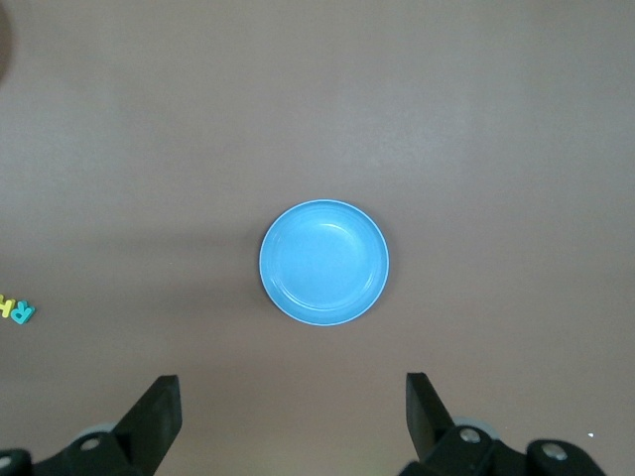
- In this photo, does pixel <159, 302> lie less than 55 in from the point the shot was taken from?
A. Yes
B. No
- A. Yes
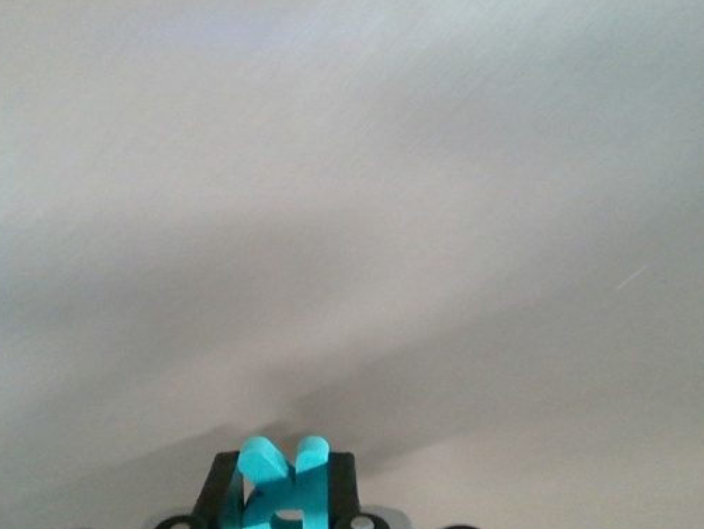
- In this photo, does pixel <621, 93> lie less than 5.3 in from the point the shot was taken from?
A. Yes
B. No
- B. No
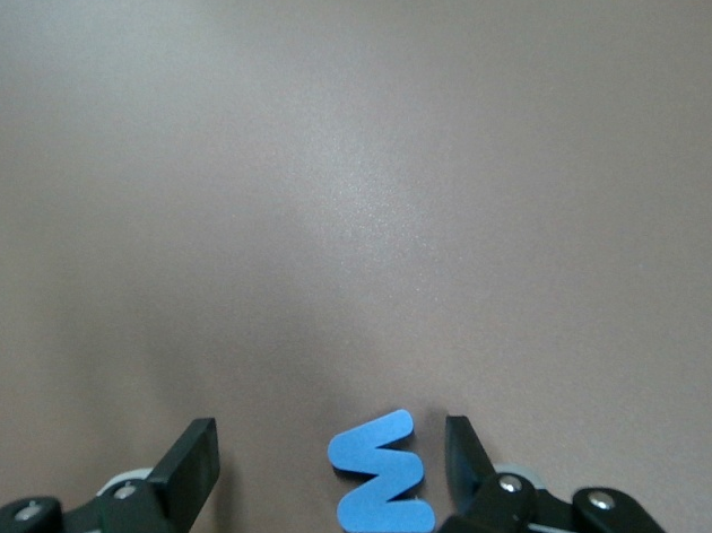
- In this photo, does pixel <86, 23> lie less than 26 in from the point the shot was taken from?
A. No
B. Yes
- B. Yes
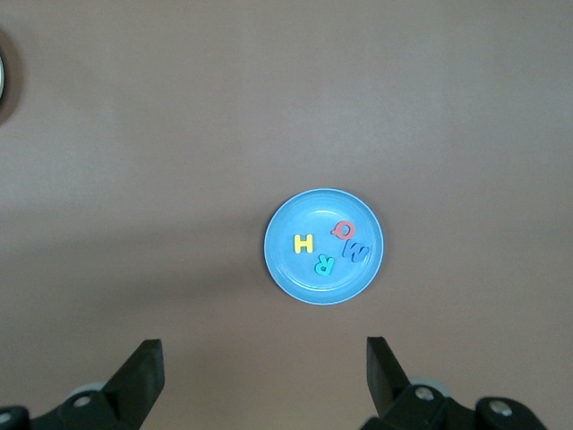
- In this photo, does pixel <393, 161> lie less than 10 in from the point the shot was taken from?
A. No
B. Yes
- A. No
